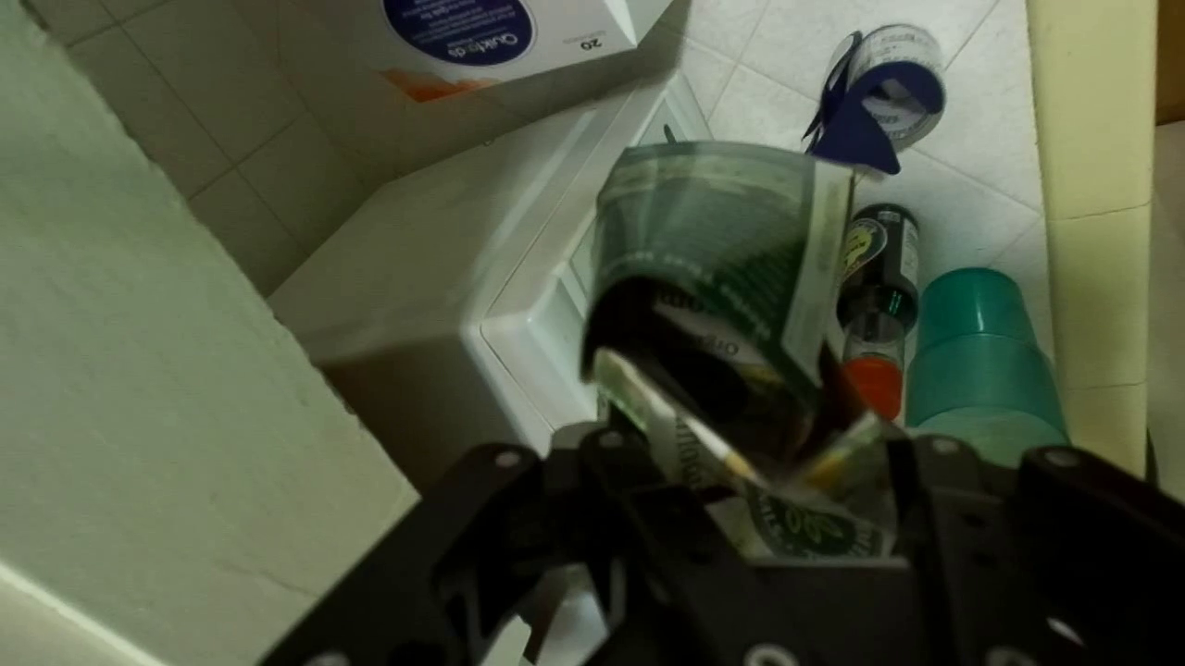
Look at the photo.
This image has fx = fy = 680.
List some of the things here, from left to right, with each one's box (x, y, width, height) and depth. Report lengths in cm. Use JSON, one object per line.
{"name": "white plastic appliance", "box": [270, 74, 440, 413], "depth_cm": 30.4}
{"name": "roll of tape", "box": [805, 24, 140, 150], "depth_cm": 36.7}
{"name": "small bottle with red contents", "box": [837, 204, 81, 216], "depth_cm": 41.3}
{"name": "dark glass bottle", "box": [837, 204, 81, 130], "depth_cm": 42.8}
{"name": "teal plastic cup", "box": [905, 268, 162, 199], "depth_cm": 39.8}

